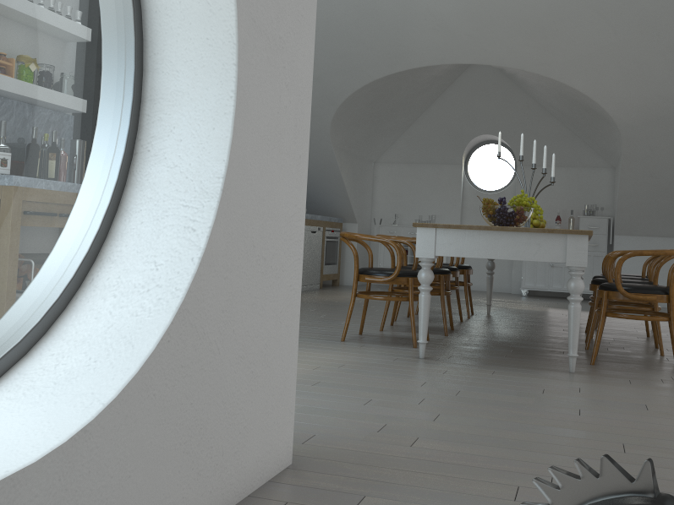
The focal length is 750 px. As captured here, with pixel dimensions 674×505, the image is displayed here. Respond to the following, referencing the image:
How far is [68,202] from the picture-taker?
3448 centimetres

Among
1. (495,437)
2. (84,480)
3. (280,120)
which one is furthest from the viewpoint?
(495,437)

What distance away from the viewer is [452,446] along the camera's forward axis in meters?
2.56

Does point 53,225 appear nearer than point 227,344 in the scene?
No

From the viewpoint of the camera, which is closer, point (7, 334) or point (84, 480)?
point (84, 480)

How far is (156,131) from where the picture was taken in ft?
6.10

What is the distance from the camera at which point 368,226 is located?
11405 mm

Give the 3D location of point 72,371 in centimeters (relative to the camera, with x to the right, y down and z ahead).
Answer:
(-52, 23, 150)

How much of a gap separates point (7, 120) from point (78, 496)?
36.2 m

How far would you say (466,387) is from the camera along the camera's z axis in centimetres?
362

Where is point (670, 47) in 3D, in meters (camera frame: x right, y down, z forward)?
(3.32, -2.04, 7.23)

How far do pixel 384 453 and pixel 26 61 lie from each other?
116ft

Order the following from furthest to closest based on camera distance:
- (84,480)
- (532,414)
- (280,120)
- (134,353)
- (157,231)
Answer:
(532,414), (280,120), (157,231), (134,353), (84,480)

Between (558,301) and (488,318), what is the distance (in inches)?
119

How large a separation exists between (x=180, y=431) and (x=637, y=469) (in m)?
1.50

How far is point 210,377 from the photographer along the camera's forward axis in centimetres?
177

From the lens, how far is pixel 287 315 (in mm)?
2199

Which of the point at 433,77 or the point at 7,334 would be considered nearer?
the point at 433,77

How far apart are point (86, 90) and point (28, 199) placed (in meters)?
5.56

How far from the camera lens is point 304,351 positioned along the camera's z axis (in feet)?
14.8

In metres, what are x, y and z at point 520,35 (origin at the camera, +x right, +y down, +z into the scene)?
(1.89, -2.23, 7.55)

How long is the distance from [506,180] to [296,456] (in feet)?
145

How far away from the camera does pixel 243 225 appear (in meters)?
1.88
